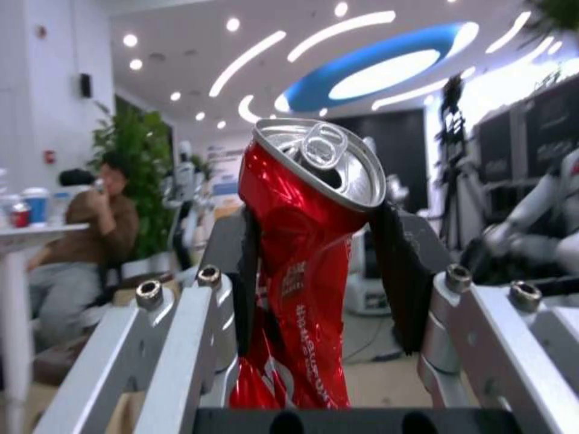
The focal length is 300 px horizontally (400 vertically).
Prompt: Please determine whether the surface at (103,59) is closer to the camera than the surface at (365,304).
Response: No.

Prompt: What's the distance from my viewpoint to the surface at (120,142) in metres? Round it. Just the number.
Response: 3.4

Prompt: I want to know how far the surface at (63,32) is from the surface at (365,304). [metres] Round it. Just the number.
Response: 4.0

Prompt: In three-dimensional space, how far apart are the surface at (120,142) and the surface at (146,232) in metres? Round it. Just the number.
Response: 0.8

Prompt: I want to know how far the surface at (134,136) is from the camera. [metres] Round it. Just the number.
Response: 3.6

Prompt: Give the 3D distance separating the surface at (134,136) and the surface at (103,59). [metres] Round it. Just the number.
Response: 1.1

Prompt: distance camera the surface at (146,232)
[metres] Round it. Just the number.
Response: 3.4

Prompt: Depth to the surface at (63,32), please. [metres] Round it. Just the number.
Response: 3.4

